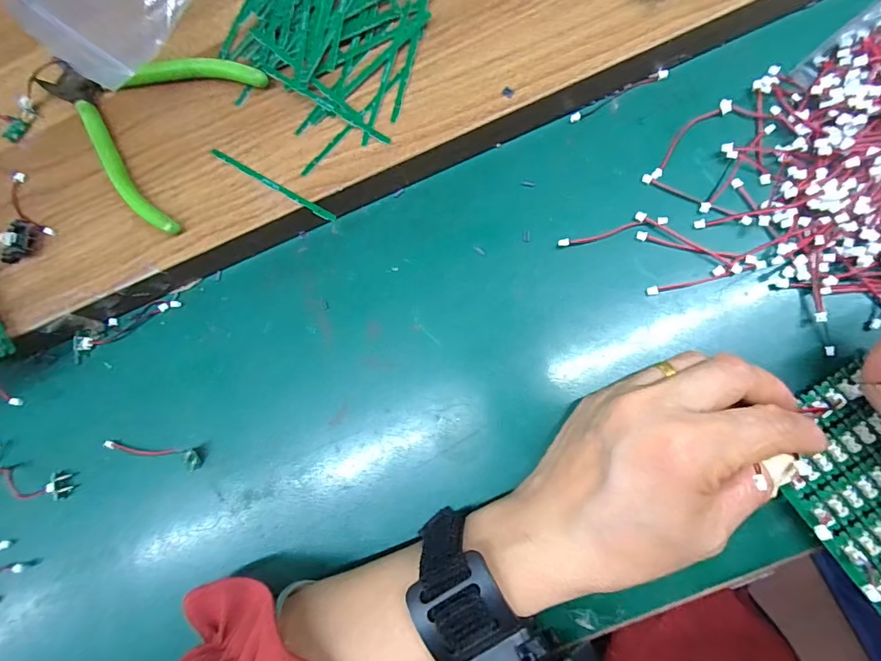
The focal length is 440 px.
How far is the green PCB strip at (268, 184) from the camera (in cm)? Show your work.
Edges: (213, 150), (334, 220)
Physical span across the line of sight ≈ 7.8 cm
Span in pixels = √((334 − 213)² + (220 − 150)²) = 140 px
Depth = focal length × physical span ÷ span in pixels = 440 × 7.8 ÷ 140 = 24.5 cm
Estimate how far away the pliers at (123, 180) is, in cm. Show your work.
Edges: (31, 79), (270, 81)
Physical span across the line of sight ≈ 13.8 cm
Span in pixels = √((270 − 31)² + (81 − 79)²) = 239 px
Depth = focal length × physical span ÷ span in pixels = 440 × 13.8 ÷ 239 = 25.4 cm
